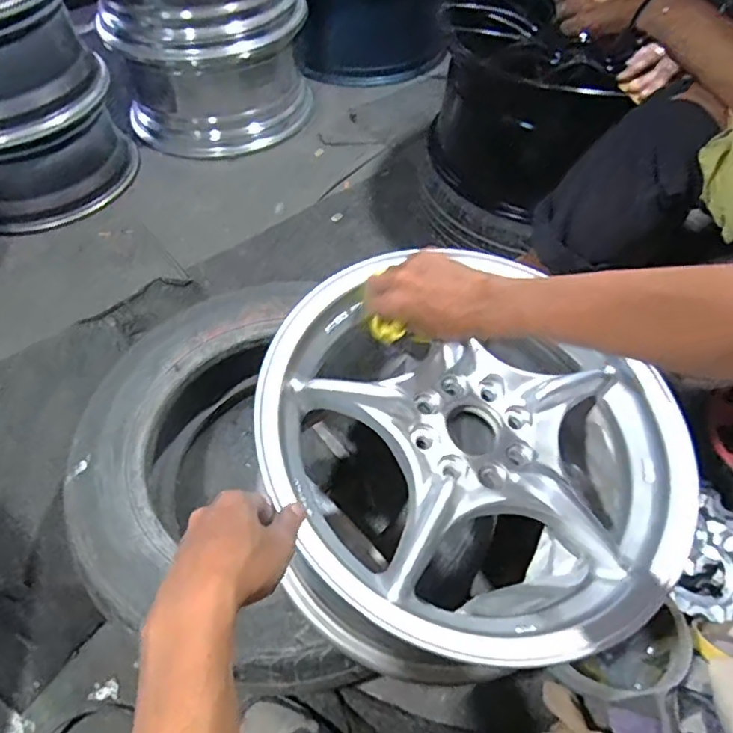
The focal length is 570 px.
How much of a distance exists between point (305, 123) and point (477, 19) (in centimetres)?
62.3

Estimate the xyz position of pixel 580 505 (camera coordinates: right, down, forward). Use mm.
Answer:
(187, 122, 496)

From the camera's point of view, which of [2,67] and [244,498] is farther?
[2,67]

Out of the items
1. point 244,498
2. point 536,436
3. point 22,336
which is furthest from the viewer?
point 22,336

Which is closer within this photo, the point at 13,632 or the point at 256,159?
the point at 13,632

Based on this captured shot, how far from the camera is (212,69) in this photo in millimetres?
1272

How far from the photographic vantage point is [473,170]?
101.6 cm

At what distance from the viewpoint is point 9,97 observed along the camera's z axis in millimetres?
1108

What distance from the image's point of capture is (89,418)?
0.722 metres

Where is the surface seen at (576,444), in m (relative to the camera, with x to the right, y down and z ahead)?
(0.249, 0.093, 0.675)

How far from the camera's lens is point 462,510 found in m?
0.493

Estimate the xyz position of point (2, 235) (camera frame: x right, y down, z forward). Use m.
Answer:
(-0.773, -0.277, 1.206)

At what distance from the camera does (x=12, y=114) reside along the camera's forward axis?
3.694ft

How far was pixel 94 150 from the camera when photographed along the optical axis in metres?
1.240

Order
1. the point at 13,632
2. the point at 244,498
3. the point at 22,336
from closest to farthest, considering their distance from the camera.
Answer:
1. the point at 244,498
2. the point at 13,632
3. the point at 22,336

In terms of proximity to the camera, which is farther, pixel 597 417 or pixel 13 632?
pixel 13 632

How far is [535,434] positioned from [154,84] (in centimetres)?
117.9

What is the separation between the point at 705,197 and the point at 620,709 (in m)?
0.608

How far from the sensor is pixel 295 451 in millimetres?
517

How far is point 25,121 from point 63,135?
70 mm

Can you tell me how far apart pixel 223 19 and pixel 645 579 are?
50.81 inches

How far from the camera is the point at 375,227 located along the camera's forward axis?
1161 millimetres

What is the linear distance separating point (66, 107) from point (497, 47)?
86.8 centimetres
